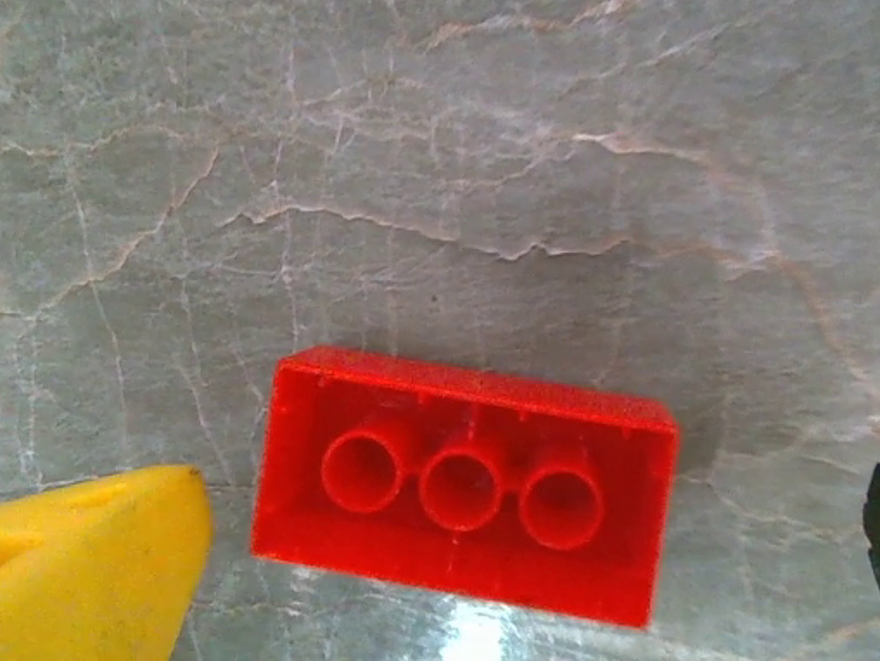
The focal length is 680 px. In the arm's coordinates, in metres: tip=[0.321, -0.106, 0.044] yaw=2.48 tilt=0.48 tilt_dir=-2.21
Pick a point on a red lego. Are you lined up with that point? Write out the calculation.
Red lego: pixel (467, 487)
Where the gripper would land: (529, 470)
Error right in the image ≈ -0.010 m
Error up in the image ≈ -0.004 m
Image right, in the arm's axes = (cos(yaw), sin(yaw)) = (cos(2.48), sin(2.48)) = (-0.789, 0.614)
Image up, in the arm's axes = (-sin(yaw), cos(yaw)) = (-0.614, -0.789)
Move = error right · image right + error up · image up = -0.010 · (-0.789, 0.614) + (-0.004) · (-0.614, -0.789) = (0.010, -0.003) m
Goal = tip + move = (0.321, -0.106) + (0.010, -0.003) = (0.331, -0.109) m
Distance to move = √(0.010² + (-0.003)²) = 0.010 m
Lined up (within 0.02 m)? 0.010 < 0.02, so yes
